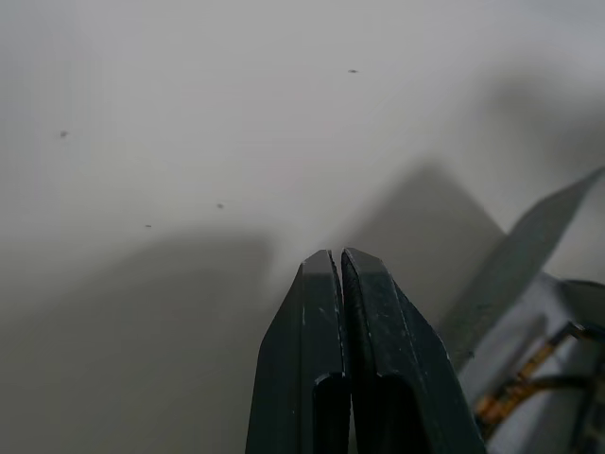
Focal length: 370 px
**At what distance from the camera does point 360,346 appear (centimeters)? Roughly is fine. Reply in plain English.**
I'd say 6 cm.

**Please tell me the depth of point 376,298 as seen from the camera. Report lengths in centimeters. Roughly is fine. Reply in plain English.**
It's roughly 7 cm from the lens.

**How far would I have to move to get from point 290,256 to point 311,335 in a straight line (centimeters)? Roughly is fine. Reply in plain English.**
Looks like 6 cm.

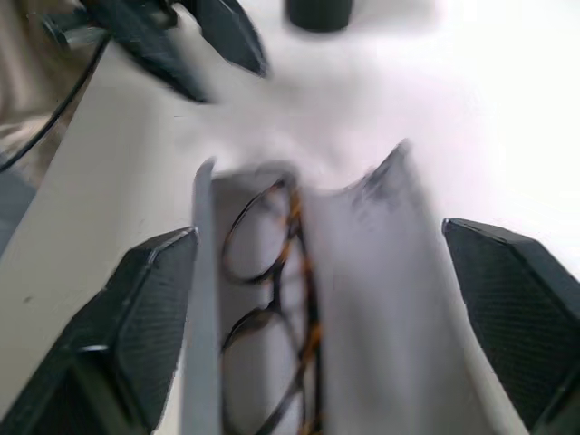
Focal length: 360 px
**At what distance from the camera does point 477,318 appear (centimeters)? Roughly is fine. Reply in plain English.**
I'd say 9 cm.

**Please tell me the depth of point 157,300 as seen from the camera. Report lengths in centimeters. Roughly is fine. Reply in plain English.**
It's roughly 7 cm from the lens.

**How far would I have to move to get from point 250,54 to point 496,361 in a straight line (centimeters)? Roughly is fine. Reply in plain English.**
Looks like 15 cm.

